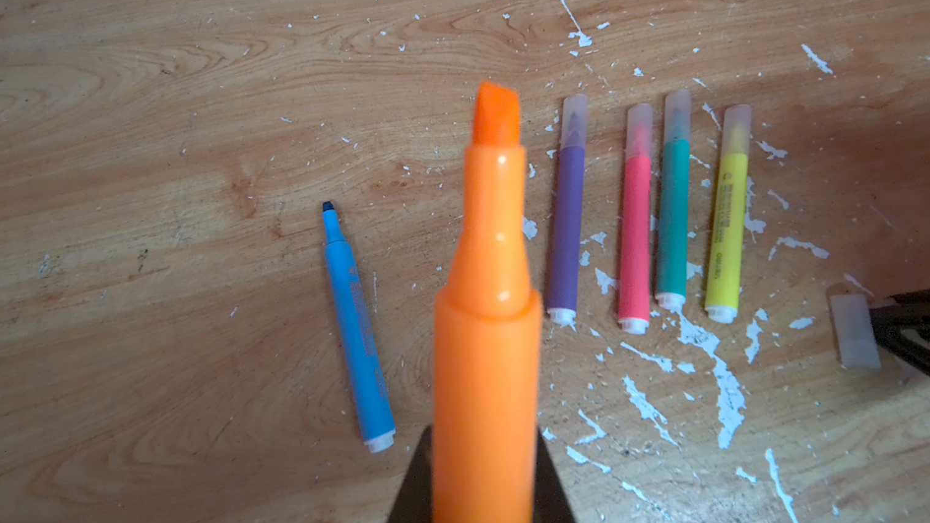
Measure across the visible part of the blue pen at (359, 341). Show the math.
Actual size ≈ 12.3 cm
Opposite edges: (330, 202), (382, 451)
Apparent size = √((382 - 330)² + (451 - 202)²) = 254 px
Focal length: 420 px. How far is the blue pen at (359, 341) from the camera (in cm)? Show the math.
Depth = focal length × actual size / apparent size = 420 × 12.3 / 254 = 20.3 cm
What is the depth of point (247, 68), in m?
0.272
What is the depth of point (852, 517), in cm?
20.5
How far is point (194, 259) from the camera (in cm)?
22.8
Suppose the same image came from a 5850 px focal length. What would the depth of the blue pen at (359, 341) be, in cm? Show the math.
Depth = focal length × actual size / apparent size = 5850 × 12.3 / 254 = 283.3 cm
